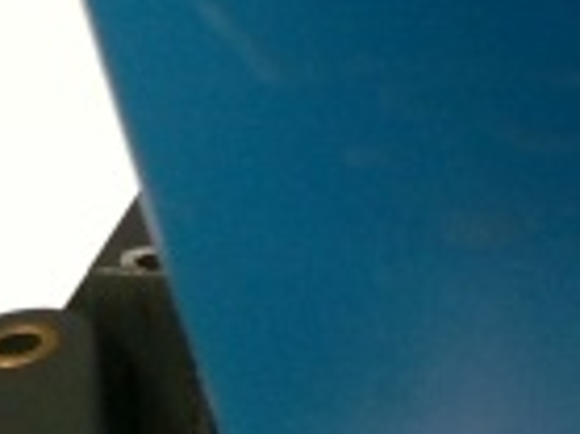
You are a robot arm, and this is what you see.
From the viewpoint of this photo, the spot at pixel column 102, row 156 is three hundred sixteen millimetres away.
Of the two, the spot at pixel column 89, row 93 and the spot at pixel column 27, row 348, the farther is the spot at pixel column 89, row 93.
The estimated depth of the spot at pixel column 523, row 164 from the camera is forty-three millimetres.
In this image, the depth of the spot at pixel column 273, row 114 is roughly forty-five millimetres.
The spot at pixel column 43, row 327 appears at a camera distance of eighty-three millimetres.
The z-distance from the camera to the spot at pixel column 465, row 231 is forty-six millimetres.
